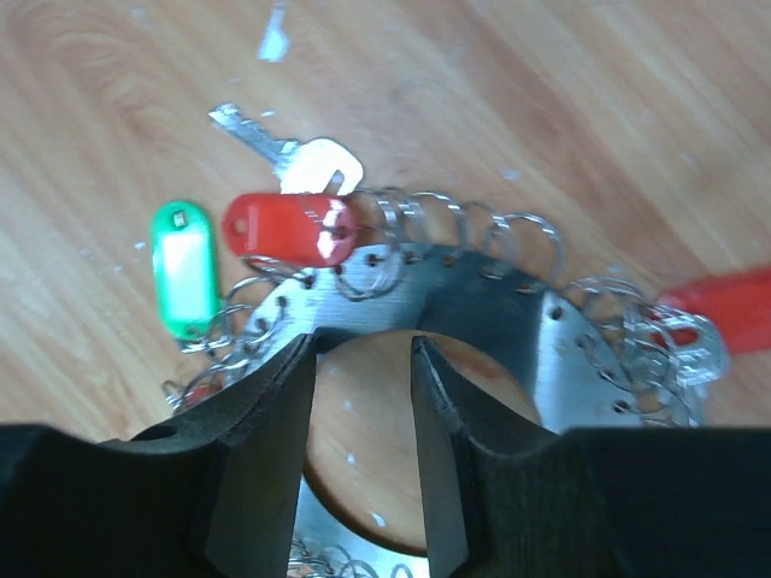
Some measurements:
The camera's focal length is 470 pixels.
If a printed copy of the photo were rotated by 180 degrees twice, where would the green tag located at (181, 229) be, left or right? left
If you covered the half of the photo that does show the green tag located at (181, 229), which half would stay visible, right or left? right
